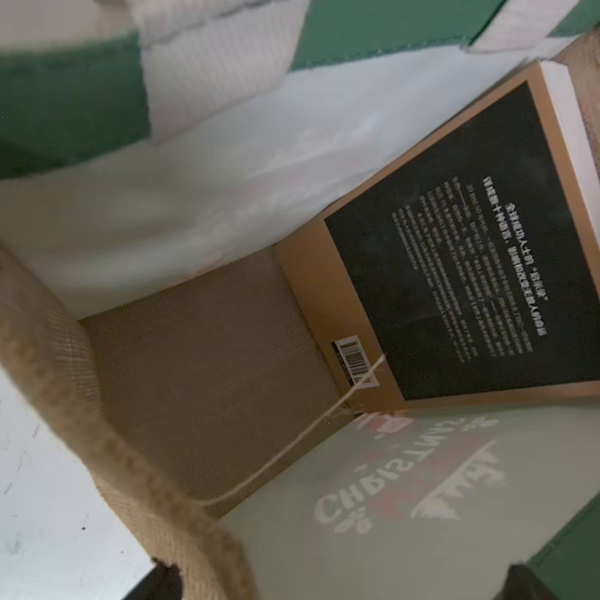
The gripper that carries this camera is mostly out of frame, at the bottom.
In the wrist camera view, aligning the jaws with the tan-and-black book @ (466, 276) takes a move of 0.070 m right and 0.022 m up.
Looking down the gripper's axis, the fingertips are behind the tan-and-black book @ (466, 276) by 0.160 m.
